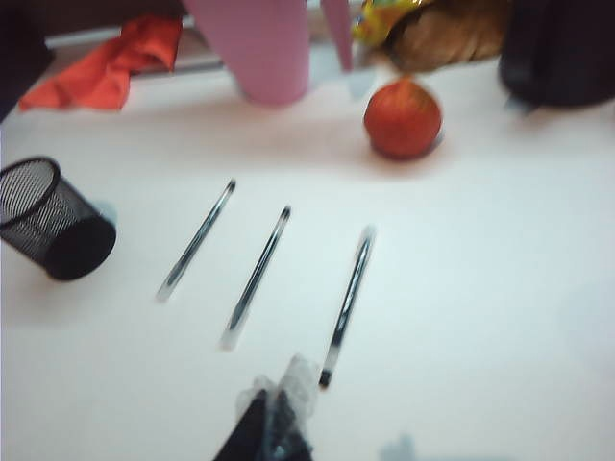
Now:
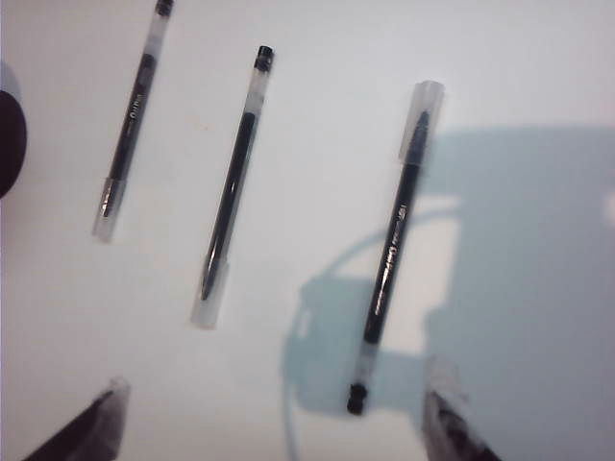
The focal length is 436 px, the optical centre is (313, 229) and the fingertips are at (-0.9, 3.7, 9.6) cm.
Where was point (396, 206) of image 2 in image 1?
[352, 277]
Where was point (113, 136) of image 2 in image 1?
[184, 244]
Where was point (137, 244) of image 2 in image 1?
[188, 301]
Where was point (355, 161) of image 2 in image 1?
[330, 259]
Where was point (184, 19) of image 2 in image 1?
[242, 193]
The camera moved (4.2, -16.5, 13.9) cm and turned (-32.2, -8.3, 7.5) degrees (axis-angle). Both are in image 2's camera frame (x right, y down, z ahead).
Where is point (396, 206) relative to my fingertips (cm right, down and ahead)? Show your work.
In image 1: (352, 277)
Lens distortion: small
Without the rotation = (352, 277) rotated by (32.2, 8.3, -7.5) degrees = (415, 4)
Parallax in y = 4 - 206 = -202 px
Pixels from centre = 4 - 229 = -225 px
Depth = (focal length * move down - pixels from centre * move ahead) / parallax = (436 * (-16.5) - (-225) * 13.9) / (-202) = (-7194 - (-3127.5)) / (-202) = -4066.5 / (-202) = 20.1 cm
Right of the camera = (x - centre x) * depth / focal length = (396 - 313) * 20.1 / 436 = 3.8 cm
Down from the camera = (y - centre y) * depth / focal length = (206 - 229) * 20.1 / 436 = -1.1 cm
From the fingertips = (right, down, depth) - fingertips = (3.8, -1.1, 20.1) - (-0.9, 3.7, 9.6) = (4.7, -4.8, 10.5) cm
Between the fingers? no
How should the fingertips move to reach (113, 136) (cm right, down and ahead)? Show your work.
In image 1: (184, 244)
Lens distortion: small
Without the rotation = (184, 244) rotated by (32.2, 8.3, -7.5) degrees = (224, -5)
Parallax in y = -5 - 136 = -141 px
Pixels from centre = -5 - 229 = -234 px
Depth = (focal length * move down - pixels from centre * move ahead) / parallax = (436 * (-16.5) - (-234) * 13.9) / (-141) = (-7194 - (-3252.6)) / (-141) = -3941.4 / (-141) = 28.0 cm
Right of the camera = (x - centre x) * depth / focal length = (113 - 313) * 28.0 / 436 = -12.8 cm
Down from the camera = (y - centre y) * depth / focal length = (136 - 229) * 28.0 / 436 = -6.0 cm
From the fingertips = (right, down, depth) - fingertips = (-12.8, -6.0, 28.0) - (-0.9, 3.7, 9.6) = (-11.9, -9.7, 18.4) cm
Between the fingers? no
